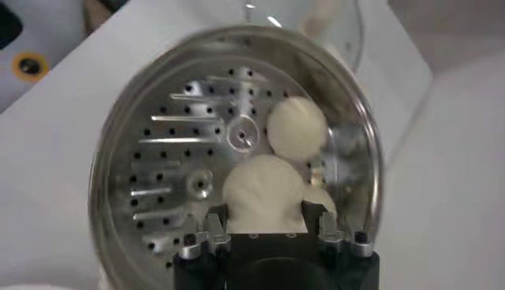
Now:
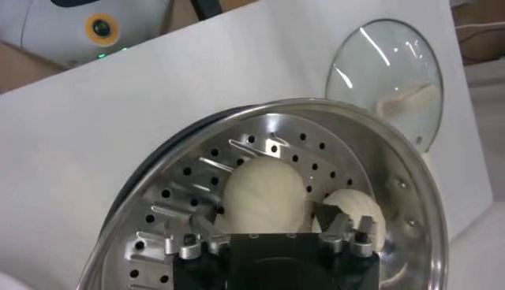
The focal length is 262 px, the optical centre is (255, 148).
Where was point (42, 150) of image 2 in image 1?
[27, 178]
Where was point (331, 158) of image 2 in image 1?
[262, 81]
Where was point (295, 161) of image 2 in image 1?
[232, 93]
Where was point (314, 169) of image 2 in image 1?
[251, 94]
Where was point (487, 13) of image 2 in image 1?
out of view
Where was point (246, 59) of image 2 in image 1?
[168, 33]
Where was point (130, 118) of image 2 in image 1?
[90, 123]
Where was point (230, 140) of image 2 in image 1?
[172, 95]
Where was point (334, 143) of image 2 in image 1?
[260, 67]
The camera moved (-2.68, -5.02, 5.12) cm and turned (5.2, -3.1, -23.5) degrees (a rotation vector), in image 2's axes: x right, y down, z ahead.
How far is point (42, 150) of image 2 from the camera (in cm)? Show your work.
Same point in image 1: (27, 178)
Lens distortion: small
Without the rotation = (27, 178) rotated by (-5.2, 3.1, 23.5) degrees = (53, 113)
Disparity in y = 113 - 150 = -37 px
Pixels from centre = 113 - 148 = -35 px
Depth = (focal length * move down - pixels from centre * move ahead) / disparity = (262 * (-5.02) - (-35) * 5.12) / (-37) = (-1315.24 - (-179.2)) / (-37) = -1136.04 / (-37) = 30.7 cm
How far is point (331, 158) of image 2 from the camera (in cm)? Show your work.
Same point in image 1: (262, 81)
Lens distortion: small
Without the rotation = (262, 81) rotated by (-5.2, 3.1, 23.5) degrees = (297, 116)
Disparity in y = 116 - 158 = -42 px
Pixels from centre = 116 - 148 = -32 px
Depth = (focal length * move down - pixels from centre * move ahead) / disparity = (262 * (-5.02) - (-32) * 5.12) / (-42) = (-1315.24 - (-163.84)) / (-42) = -1151.4 / (-42) = 27.4 cm
